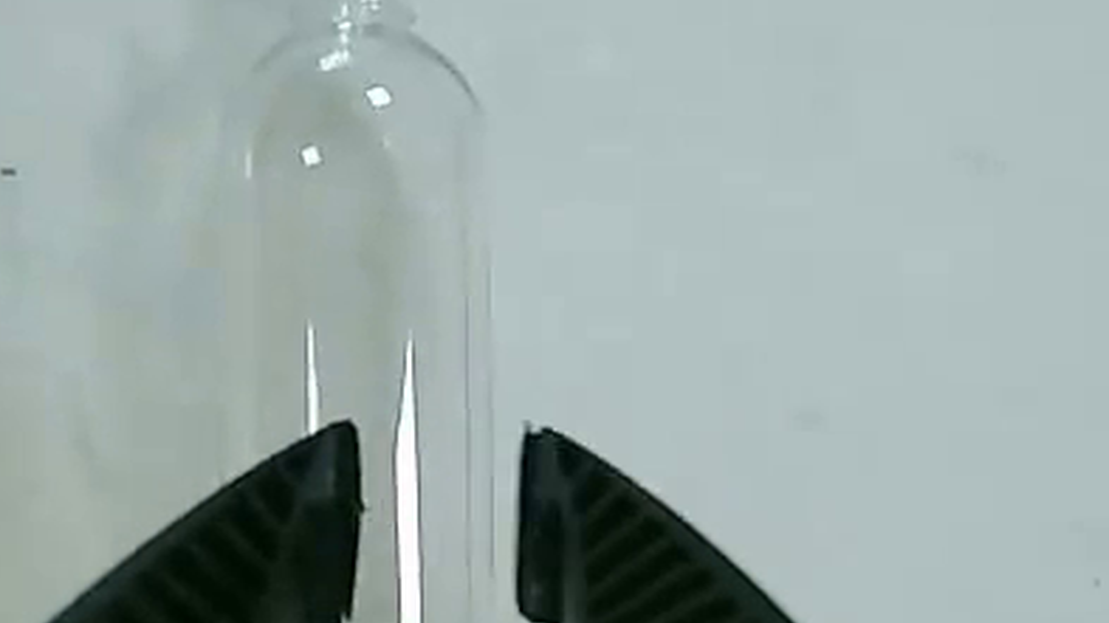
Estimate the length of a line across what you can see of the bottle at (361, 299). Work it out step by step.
Actual size: about 4.7 cm
Edges: (231, 302), (487, 297)
Size in pixels = sqrt((487 - 231)^2 + (302 - 297)^2) = 256 px
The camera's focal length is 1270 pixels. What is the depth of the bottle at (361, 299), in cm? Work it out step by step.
Distance from the camera = focal length * actual size / size in pixels = 1270 * 4.7 / 256 = 23.3 cm
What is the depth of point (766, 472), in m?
0.251
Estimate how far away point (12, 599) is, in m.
0.210
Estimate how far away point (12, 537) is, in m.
0.211
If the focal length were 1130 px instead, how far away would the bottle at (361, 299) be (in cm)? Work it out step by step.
Distance from the camera = focal length * actual size / size in pixels = 1130 * 4.7 / 256 = 20.7 cm
